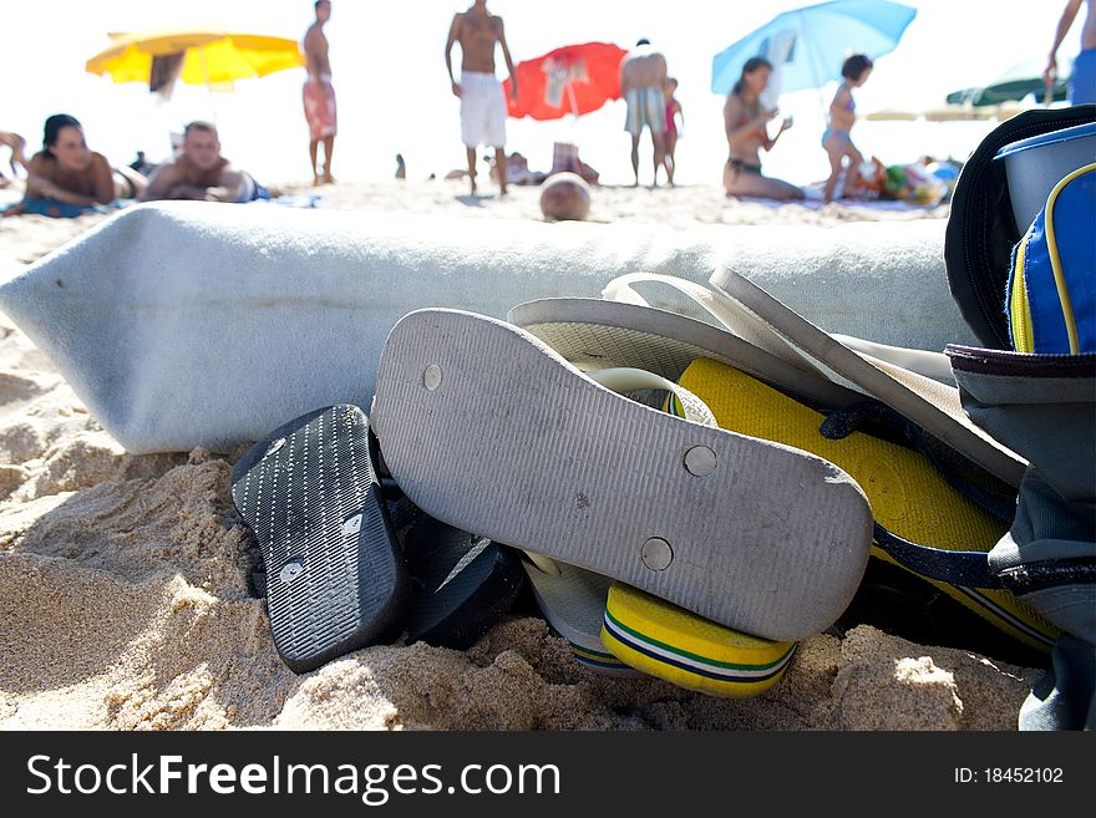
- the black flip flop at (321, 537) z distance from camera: 68.1 cm
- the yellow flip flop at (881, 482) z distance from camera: 68.0 cm
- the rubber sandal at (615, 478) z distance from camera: 59.8 cm
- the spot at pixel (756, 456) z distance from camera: 57.2 cm
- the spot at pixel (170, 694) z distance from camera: 63.2 cm
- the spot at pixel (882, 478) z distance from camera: 68.2 cm
